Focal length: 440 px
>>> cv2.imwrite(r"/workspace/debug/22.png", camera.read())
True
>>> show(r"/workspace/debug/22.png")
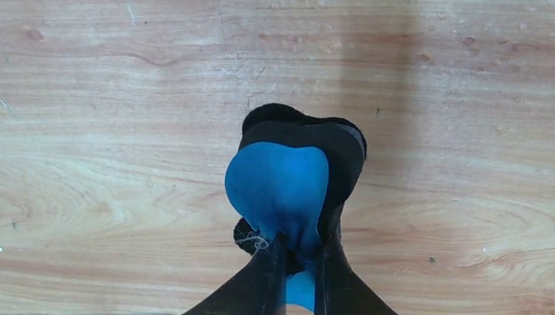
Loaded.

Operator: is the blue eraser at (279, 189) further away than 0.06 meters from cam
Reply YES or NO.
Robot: YES
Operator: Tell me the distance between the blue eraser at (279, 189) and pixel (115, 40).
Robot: 0.128 meters
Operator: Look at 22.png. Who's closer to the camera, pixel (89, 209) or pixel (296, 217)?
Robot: Pixel (296, 217)
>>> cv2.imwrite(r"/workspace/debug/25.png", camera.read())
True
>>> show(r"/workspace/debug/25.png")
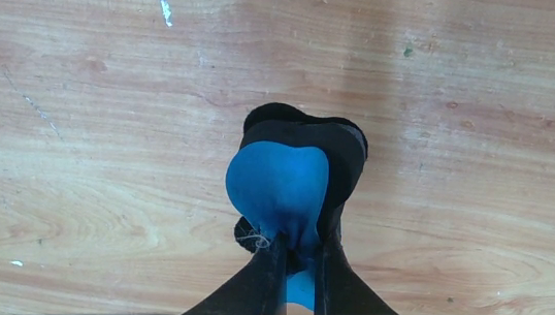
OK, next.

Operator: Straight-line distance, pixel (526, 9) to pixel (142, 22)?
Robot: 0.162 meters
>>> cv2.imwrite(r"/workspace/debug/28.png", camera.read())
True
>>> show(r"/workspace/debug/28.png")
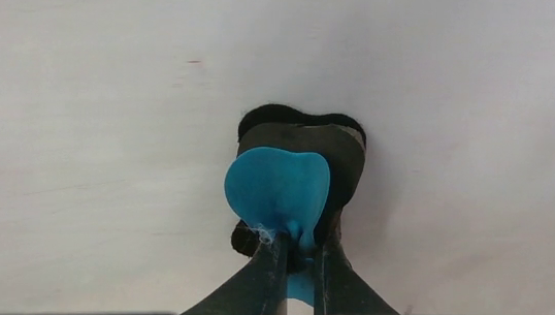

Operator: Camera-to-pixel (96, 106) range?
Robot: 0.136 meters
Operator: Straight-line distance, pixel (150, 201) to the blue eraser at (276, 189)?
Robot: 0.065 meters
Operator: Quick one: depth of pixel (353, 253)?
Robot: 0.176 meters
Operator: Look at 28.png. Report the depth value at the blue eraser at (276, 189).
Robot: 0.114 meters
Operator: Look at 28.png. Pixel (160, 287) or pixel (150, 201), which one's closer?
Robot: Pixel (150, 201)
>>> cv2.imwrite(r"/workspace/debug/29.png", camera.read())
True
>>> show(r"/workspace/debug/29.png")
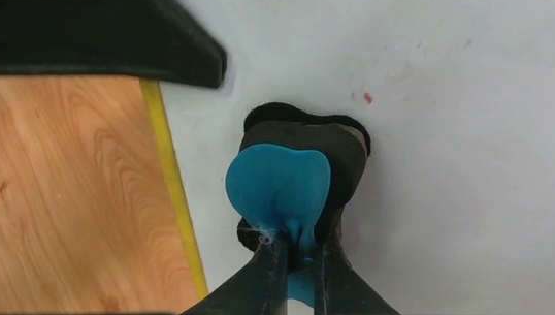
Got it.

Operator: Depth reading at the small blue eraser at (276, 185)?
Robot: 0.116 meters
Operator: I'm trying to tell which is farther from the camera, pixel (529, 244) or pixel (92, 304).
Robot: Pixel (92, 304)
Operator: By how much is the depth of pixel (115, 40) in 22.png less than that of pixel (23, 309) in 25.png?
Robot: 0.088 meters
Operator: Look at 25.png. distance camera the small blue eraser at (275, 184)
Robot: 0.117 meters
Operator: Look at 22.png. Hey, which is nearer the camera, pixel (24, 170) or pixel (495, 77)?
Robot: Pixel (495, 77)
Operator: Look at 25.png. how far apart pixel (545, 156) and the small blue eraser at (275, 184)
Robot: 0.143 meters
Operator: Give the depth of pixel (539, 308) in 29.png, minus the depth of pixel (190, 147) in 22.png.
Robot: -0.065 meters
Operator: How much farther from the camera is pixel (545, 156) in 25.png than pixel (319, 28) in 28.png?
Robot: 0.072 meters
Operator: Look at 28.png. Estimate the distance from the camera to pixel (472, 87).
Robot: 0.126 meters
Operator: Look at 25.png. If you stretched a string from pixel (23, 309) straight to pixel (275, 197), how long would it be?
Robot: 0.254 meters
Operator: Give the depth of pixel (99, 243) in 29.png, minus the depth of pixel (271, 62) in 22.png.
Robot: 0.126 meters
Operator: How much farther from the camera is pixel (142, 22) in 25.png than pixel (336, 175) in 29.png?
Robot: 0.092 meters
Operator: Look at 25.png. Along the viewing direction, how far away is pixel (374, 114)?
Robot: 0.199 meters
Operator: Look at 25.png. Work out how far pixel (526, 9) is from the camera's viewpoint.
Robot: 0.170 meters
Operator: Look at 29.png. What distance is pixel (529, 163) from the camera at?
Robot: 0.123 meters
